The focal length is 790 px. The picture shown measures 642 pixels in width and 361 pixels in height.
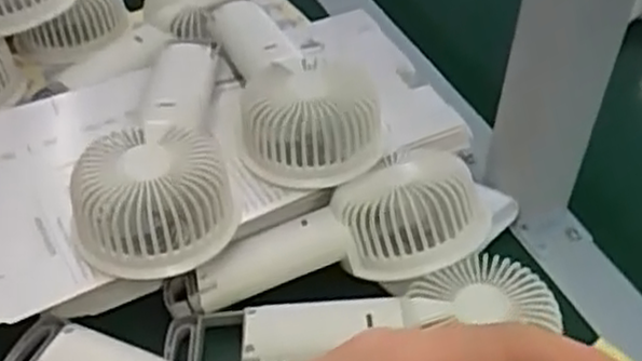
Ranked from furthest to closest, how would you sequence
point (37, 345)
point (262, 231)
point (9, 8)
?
point (9, 8) → point (262, 231) → point (37, 345)

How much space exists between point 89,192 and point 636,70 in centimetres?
49.2

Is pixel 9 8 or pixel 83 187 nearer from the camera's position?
pixel 83 187

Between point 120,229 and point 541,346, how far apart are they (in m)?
0.235

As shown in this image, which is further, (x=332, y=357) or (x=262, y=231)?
(x=262, y=231)

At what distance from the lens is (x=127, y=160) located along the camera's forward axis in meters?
0.417

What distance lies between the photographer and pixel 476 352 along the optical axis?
246 mm

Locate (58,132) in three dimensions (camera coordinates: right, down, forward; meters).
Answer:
(-0.161, -0.030, 0.489)

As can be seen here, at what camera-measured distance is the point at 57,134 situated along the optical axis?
1.596 feet

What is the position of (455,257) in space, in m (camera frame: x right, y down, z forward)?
(0.071, 0.041, 0.417)

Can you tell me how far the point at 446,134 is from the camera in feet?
1.626

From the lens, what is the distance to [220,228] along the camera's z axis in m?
0.419

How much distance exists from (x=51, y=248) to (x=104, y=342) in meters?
0.060

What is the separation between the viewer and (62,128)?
19.35 inches

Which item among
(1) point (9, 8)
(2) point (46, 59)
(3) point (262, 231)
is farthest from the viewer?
(2) point (46, 59)

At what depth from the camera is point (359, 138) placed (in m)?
0.447

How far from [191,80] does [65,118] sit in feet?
0.287

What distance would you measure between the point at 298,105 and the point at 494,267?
0.140 m

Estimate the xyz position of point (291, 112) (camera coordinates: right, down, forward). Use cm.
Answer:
(-1.6, -3.8, 44.5)

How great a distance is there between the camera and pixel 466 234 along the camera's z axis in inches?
16.58

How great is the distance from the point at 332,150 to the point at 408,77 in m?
0.109

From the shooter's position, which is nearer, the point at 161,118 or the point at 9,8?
the point at 161,118

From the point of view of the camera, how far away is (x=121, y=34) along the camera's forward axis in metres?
0.588
